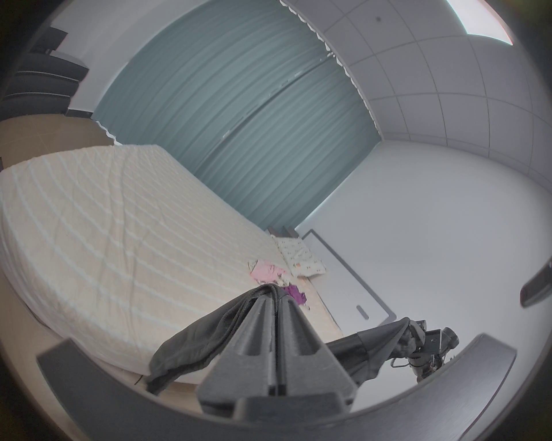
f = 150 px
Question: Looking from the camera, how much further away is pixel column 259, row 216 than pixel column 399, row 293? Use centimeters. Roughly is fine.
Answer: 122

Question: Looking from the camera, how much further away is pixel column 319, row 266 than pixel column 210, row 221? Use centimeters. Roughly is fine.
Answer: 59

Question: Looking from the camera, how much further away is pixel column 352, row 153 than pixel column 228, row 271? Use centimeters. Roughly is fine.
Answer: 141

